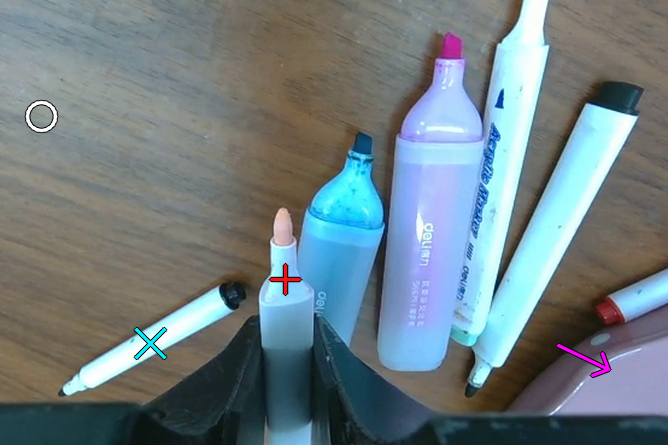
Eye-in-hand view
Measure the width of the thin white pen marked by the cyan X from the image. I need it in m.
0.010 m.
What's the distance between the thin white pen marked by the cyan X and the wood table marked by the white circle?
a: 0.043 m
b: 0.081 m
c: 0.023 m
b: 0.081 m
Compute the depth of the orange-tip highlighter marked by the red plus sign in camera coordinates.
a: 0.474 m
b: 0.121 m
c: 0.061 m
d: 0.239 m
b: 0.121 m
